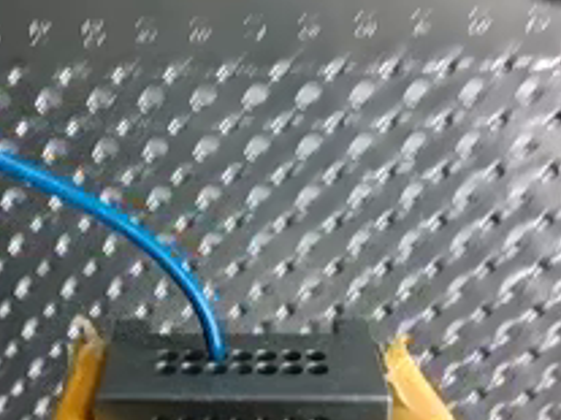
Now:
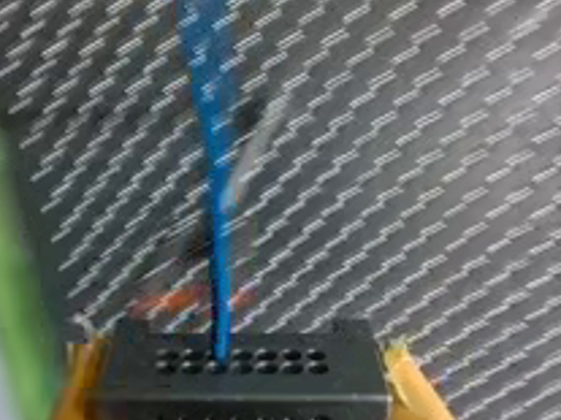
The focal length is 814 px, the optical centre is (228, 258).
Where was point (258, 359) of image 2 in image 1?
on the gripper
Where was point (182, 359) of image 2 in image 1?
on the gripper
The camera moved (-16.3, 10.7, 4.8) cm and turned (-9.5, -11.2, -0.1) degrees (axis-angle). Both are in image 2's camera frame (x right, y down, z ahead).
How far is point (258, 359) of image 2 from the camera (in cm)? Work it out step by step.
In image 1: it moves with the camera, so can't triangulate
Depth ≈ 13.2 cm
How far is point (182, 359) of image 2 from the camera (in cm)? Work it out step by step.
In image 1: it moves with the camera, so can't triangulate
Depth ≈ 13.2 cm
